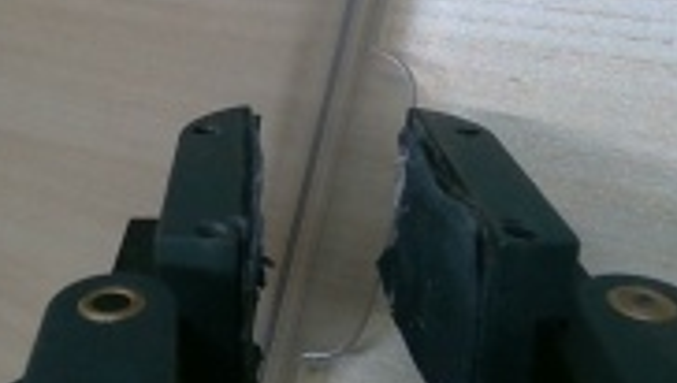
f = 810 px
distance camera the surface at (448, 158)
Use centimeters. 8.5
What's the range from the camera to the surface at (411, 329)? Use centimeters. 9.0
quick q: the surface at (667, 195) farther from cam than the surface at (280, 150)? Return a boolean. False
